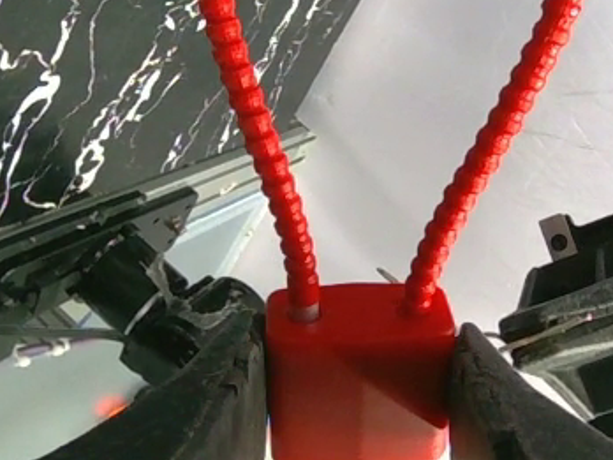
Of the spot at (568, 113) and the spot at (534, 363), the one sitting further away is the spot at (568, 113).
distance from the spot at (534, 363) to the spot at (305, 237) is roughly 101 mm
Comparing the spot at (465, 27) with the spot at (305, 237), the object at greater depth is the spot at (465, 27).
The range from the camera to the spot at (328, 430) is 136 mm.
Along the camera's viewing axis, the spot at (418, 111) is 717 mm out.
